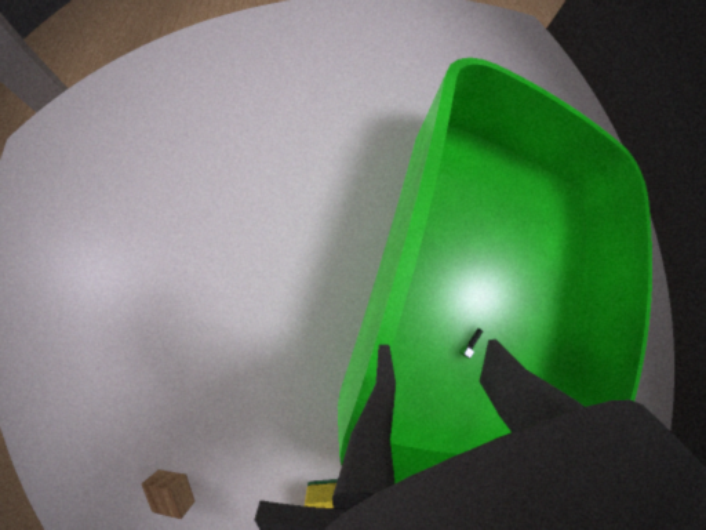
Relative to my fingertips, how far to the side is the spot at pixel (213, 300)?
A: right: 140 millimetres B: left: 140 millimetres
B

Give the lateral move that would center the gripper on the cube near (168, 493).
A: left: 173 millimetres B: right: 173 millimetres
A

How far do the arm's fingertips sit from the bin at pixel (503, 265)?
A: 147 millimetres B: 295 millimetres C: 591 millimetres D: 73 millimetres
A

